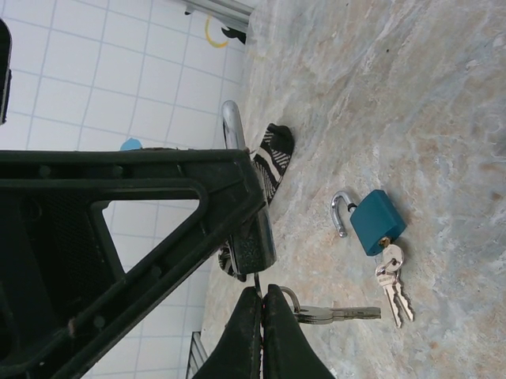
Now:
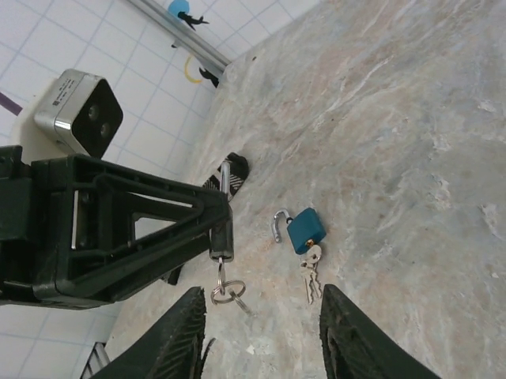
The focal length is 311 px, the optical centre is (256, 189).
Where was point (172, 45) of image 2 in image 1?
[186, 12]
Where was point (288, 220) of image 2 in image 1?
[351, 208]
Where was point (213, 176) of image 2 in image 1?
[257, 155]
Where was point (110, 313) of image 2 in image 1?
[197, 304]
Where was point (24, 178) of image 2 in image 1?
moved
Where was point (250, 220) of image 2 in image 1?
[305, 206]
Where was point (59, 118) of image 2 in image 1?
out of view
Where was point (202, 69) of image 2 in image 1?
[224, 29]
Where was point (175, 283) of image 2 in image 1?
[244, 280]
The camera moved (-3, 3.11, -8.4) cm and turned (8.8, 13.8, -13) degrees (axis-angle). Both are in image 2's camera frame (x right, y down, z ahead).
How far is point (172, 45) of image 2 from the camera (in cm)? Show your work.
In image 1: (186, 12)
Lens distortion: small
Corrected for the turn = (186, 12) rotated by (-8.8, -13.8, 13) degrees = (148, 42)
Parallax in x = 148 - 172 = -24 px
Pixels from centre = 148 - 256 = -108 px
Depth = (focal length * move right - pixels from centre * move ahead) / parallax = (311 * (-3) - (-108) * (-8.4)) / (-24) = (-933 - 907.2) / (-24) = -1840.2 / (-24) = 76.7 cm
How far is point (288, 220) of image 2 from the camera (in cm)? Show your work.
In image 1: (351, 208)
Lens distortion: small
Corrected for the turn = (351, 208) rotated by (-8.8, -13.8, 13) degrees = (263, 267)
Parallax in y = 267 - 220 = 47 px
Pixels from centre = 267 - 189 = 78 px
Depth = (focal length * move down - pixels from centre * move ahead) / parallax = (311 * 3.11 - 78 * (-8.4)) / 47 = (967.21 - (-655.2)) / 47 = 1622.41 / 47 = 34.5 cm
